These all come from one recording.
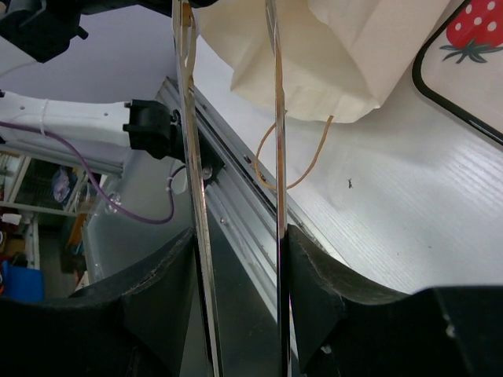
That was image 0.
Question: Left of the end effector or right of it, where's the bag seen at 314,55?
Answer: Right!

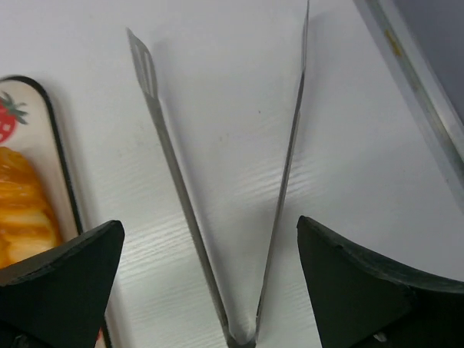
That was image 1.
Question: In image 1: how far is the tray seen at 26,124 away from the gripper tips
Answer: Distance is 24cm.

